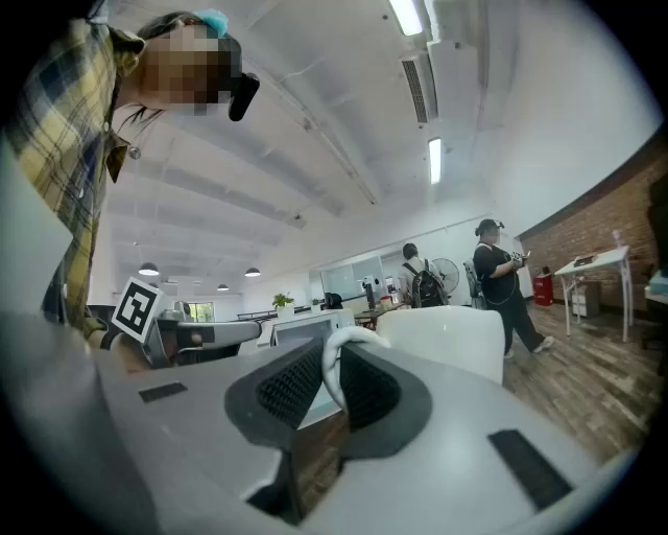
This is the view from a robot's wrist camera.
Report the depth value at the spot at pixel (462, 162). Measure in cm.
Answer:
About 245.7 centimeters.
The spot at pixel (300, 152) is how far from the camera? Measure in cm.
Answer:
I'd estimate 237.3 centimeters.
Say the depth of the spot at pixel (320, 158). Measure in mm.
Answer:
2576 millimeters from the camera.
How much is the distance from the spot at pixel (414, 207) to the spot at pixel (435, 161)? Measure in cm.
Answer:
My estimate is 159.7 centimeters.
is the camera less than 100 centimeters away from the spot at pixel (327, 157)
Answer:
no
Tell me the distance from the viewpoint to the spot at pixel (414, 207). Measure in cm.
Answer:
358.2 centimeters, roughly.
